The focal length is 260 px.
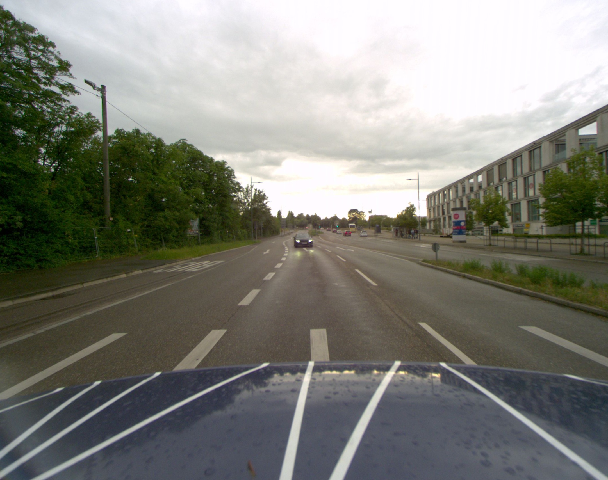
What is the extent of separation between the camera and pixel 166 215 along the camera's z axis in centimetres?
2235

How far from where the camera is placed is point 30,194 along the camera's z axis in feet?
42.2

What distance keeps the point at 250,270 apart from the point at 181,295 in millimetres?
4273

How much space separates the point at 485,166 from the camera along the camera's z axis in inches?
2081

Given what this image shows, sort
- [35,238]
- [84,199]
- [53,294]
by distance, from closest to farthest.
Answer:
1. [53,294]
2. [35,238]
3. [84,199]

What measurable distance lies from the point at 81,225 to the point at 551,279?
69.6ft

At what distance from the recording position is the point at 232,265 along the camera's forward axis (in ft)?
46.6

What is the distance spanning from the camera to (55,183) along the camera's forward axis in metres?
16.4

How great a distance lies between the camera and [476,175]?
56529 millimetres

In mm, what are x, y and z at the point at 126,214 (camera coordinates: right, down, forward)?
(-13412, -1992, 19821)

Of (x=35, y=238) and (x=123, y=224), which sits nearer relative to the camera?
(x=35, y=238)

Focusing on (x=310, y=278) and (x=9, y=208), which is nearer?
(x=310, y=278)

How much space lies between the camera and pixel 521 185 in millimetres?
41485

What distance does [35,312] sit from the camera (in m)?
6.58

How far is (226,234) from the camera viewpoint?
39157mm

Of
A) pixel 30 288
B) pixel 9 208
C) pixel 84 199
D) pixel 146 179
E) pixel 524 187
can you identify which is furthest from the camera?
pixel 524 187

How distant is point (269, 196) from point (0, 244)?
54835mm

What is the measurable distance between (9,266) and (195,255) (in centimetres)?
831

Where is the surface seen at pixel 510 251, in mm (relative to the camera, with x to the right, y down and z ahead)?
(15614, 831, 18758)

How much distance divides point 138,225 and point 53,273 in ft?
30.2

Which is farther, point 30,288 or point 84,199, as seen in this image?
point 84,199

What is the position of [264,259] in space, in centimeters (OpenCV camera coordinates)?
(-241, 122, 1619)

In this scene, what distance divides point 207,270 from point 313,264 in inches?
203
